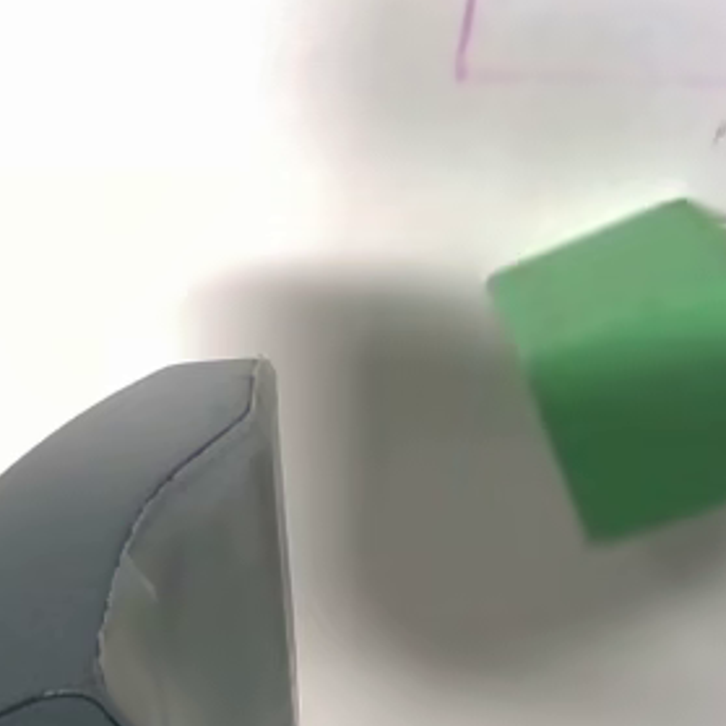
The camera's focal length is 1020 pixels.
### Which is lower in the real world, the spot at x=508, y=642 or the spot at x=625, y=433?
The spot at x=508, y=642.

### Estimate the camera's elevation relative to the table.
Approx. 19 cm.

